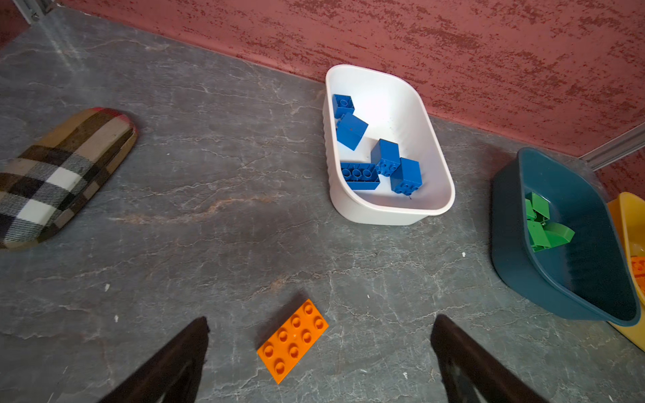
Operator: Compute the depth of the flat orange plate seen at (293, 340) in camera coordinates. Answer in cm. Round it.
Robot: The flat orange plate seen at (293, 340) sits about 21 centimetres away.
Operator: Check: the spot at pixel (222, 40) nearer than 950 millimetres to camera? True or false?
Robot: True
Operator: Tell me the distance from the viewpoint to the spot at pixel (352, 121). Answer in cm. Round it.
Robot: It's 35 centimetres away.
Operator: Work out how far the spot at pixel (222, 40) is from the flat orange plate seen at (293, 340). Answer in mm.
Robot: It comes to 464 millimetres.
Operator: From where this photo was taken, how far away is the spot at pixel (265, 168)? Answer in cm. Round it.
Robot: The spot at pixel (265, 168) sits about 31 centimetres away.
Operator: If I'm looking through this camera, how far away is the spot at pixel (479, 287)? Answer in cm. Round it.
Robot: It's 32 centimetres away.
